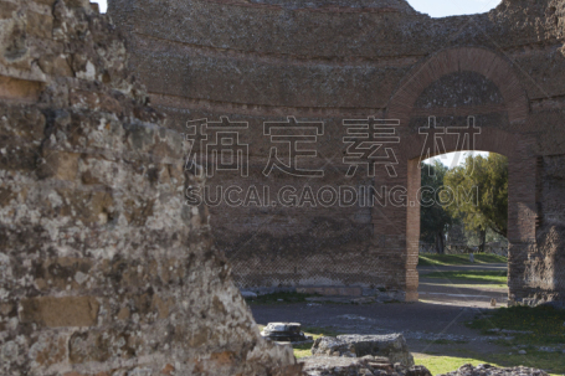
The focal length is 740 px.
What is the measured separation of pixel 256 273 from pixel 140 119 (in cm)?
1284

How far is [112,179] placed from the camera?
2.08 metres

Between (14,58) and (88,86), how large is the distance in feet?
0.73

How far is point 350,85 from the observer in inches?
604

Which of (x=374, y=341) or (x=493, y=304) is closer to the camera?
(x=374, y=341)

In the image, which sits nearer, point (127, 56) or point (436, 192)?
point (127, 56)

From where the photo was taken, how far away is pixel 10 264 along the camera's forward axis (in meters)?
1.87

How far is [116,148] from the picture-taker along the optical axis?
2.10 meters

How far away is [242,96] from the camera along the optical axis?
15.3m

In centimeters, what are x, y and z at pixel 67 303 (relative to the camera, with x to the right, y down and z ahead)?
(-55, 29, 195)

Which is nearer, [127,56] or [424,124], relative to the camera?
[127,56]

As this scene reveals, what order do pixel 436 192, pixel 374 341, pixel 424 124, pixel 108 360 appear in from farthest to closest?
pixel 436 192 → pixel 424 124 → pixel 374 341 → pixel 108 360

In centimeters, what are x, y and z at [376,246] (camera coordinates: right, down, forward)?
(191, 118, 1496)

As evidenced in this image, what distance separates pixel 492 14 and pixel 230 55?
5327 millimetres

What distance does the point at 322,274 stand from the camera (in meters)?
15.1

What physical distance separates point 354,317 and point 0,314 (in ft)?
34.8

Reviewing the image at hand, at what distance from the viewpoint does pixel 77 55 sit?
85.2 inches

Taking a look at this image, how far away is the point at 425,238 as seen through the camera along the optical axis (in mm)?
40801

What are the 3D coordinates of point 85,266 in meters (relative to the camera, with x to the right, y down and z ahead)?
(-0.52, 0.20, 2.00)

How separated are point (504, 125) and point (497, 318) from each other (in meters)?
3.59

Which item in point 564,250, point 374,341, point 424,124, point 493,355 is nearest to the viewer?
point 374,341

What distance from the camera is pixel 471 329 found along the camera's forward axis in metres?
10.9

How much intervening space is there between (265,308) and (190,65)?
17.0ft
